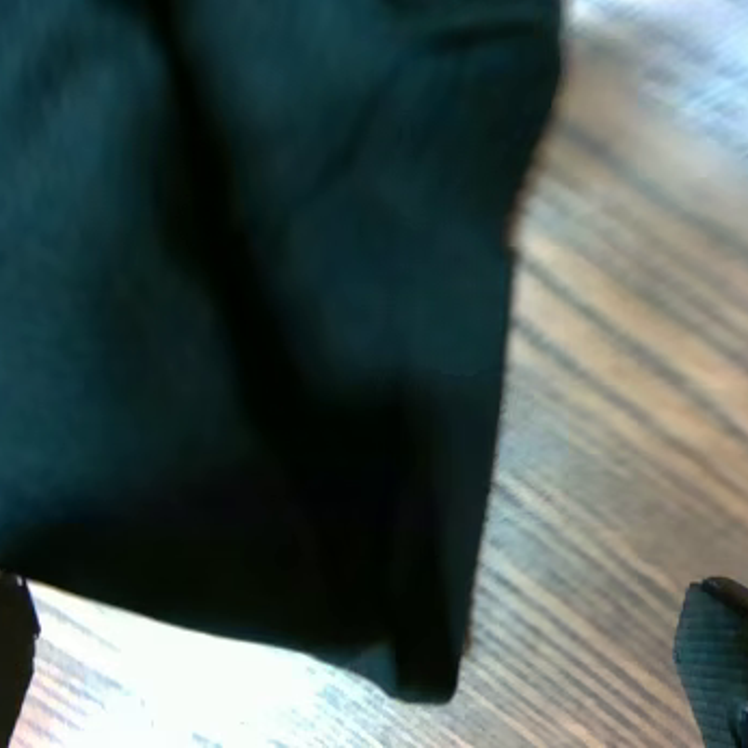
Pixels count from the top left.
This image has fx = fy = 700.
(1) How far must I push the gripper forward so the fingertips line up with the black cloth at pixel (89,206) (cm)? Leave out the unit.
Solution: 7.4
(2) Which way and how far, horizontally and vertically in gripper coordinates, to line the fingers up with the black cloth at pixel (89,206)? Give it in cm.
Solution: 5.6 left and 3.9 up
